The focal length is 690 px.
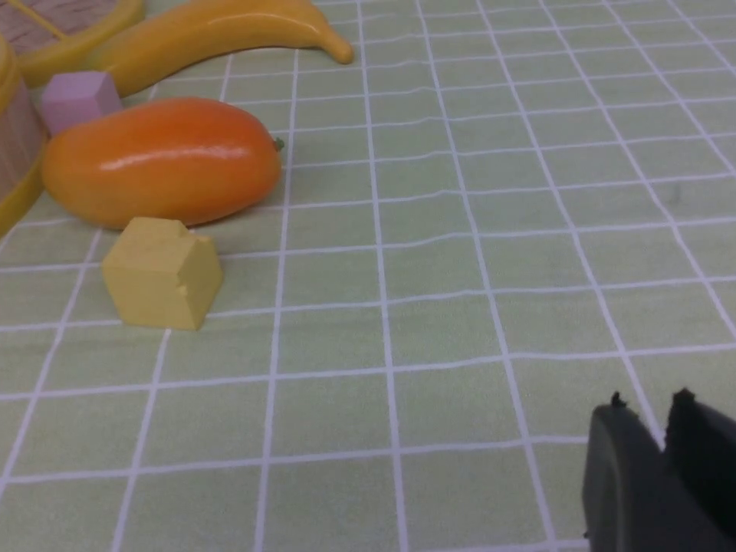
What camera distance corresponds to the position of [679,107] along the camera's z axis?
1.378ft

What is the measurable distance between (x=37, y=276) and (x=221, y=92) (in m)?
0.190

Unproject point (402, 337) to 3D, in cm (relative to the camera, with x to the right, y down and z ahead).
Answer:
(1.5, 2.7, 29.8)

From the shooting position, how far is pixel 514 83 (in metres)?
0.455

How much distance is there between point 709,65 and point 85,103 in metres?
0.388

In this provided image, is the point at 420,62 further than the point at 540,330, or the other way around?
the point at 420,62

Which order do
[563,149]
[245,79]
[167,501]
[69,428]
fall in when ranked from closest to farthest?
[167,501] < [69,428] < [563,149] < [245,79]

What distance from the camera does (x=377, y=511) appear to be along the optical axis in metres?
0.239

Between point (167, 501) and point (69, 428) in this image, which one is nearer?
point (167, 501)

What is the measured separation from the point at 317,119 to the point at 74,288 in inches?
7.23

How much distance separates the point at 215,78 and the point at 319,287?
232mm

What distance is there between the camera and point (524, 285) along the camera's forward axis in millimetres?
316

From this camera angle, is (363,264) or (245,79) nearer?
(363,264)

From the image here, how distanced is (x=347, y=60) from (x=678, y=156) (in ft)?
0.752

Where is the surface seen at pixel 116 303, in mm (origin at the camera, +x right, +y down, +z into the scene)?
(-110, 12, 306)

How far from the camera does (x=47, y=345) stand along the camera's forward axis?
1.009 feet

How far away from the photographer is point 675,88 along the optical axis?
0.436 m

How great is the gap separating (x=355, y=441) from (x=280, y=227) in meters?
0.139

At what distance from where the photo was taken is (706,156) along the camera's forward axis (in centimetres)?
38.1

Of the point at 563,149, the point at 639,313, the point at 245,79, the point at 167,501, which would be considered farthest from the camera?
the point at 245,79

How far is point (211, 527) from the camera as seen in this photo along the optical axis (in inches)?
9.39

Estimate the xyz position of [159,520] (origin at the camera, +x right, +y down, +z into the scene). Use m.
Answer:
(-0.072, 0.085, 0.242)

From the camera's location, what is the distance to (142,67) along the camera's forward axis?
47.2 centimetres
